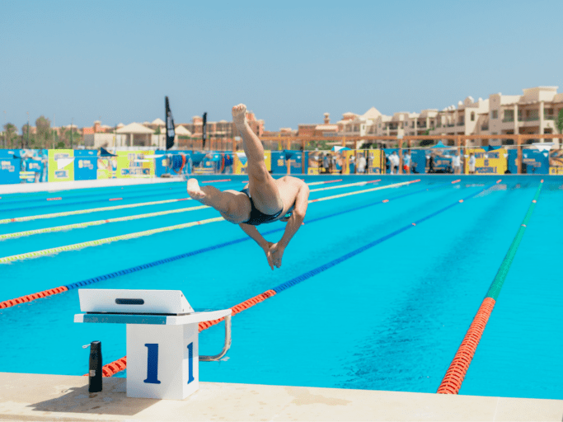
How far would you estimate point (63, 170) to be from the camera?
90.5ft

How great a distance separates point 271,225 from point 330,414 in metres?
9.69

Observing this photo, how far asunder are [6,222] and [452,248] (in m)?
7.64

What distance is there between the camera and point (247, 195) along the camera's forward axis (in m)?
4.46

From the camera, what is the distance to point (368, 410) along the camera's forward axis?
3.04 m

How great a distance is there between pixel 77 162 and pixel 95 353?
26.1 m

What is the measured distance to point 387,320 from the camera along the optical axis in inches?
216

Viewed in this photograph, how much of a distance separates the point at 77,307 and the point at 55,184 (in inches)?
793

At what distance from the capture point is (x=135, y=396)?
3.27 meters

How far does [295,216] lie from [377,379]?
3.89 ft

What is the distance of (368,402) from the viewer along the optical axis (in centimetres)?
315

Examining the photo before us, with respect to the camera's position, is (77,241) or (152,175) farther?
(152,175)

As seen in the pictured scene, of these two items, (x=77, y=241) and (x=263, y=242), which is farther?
(x=77, y=241)

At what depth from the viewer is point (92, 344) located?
11.3ft

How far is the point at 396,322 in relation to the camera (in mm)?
5406

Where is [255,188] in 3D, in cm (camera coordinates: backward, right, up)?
(-427, -16, 14)

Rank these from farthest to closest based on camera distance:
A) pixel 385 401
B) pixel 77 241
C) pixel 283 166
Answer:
pixel 283 166 → pixel 77 241 → pixel 385 401

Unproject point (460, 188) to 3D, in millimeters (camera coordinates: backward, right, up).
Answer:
(-24050, 6211, 787)

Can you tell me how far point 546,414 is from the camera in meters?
2.92

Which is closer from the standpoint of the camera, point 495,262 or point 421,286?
point 421,286

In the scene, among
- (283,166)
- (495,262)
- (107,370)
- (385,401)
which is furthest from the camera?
(283,166)

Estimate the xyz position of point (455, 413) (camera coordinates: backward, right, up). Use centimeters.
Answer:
(-296, 74, -86)

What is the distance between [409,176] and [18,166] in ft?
56.1
